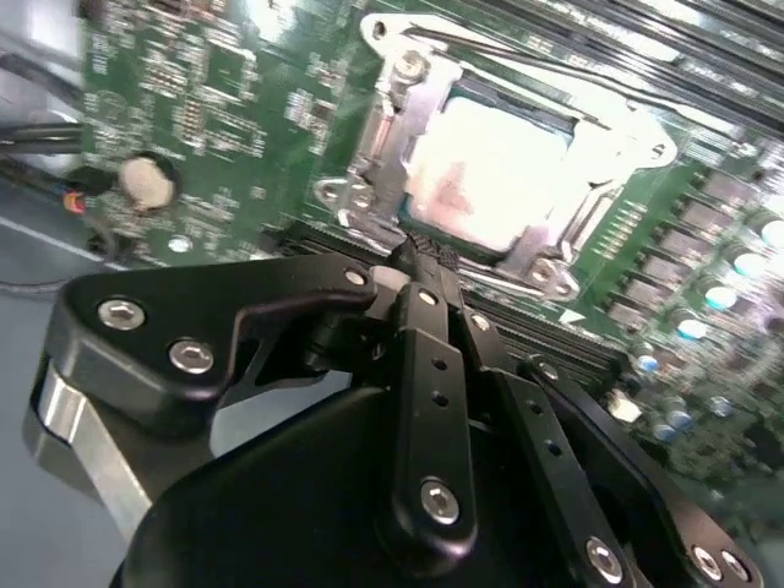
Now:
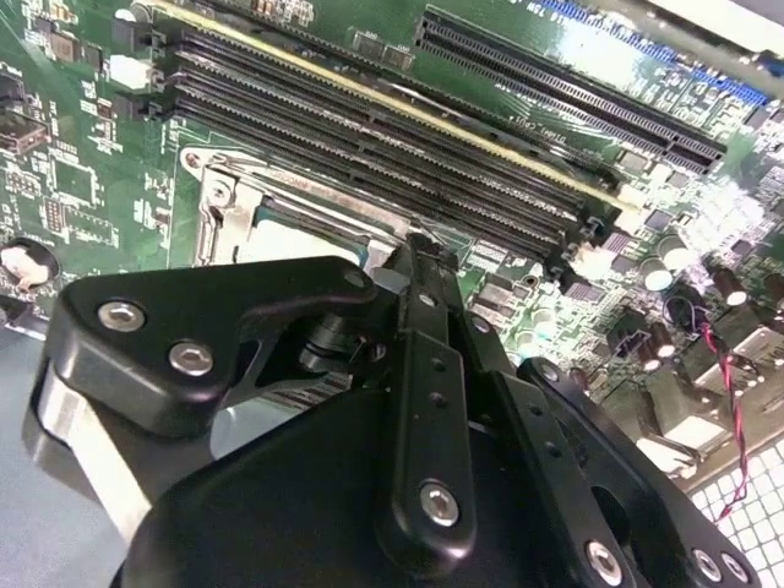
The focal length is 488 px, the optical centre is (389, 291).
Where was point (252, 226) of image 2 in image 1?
[438, 109]
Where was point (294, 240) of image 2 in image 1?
[487, 125]
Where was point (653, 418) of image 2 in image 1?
out of view
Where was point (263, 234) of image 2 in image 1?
[450, 118]
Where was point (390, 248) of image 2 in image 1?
[602, 131]
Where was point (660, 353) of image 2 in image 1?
out of view
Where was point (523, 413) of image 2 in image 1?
on the gripper
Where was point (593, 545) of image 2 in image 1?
on the gripper
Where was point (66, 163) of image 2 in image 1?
[222, 47]
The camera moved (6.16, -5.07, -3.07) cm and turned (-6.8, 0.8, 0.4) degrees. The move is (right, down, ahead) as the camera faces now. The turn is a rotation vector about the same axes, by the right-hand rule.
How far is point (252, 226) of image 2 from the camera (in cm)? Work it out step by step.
In image 1: (438, 109)
Lens distortion: small
Corrected for the turn = (438, 109) rotated by (6.8, -0.8, -0.4) degrees = (432, 40)
Shift in y = 40 - 226 = -186 px
Pixels from centre = 40 - 291 = -251 px
Depth = (focal length × move down - pixels from centre × move ahead) / shift = (488 × (-5.07) - (-251) × (-3.07)) / (-186) = (-2474.16 - 770.57) / (-186) = -3244.73 / (-186) = 17.4 cm
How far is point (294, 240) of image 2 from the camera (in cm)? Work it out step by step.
In image 1: (487, 125)
Lens distortion: small
Corrected for the turn = (487, 125) rotated by (6.8, -0.8, -0.4) degrees = (483, 57)
Shift in x = 483 - 294 = 189 px
Pixels from centre = 483 - 389 = 94 px
Depth = (focal length × move right - pixels from centre × move ahead) / shift = (488 × 6.16 - 94 × (-3.07)) / 189 = (3006.08 - (-288.58)) / 189 = 3294.66 / 189 = 17.4 cm
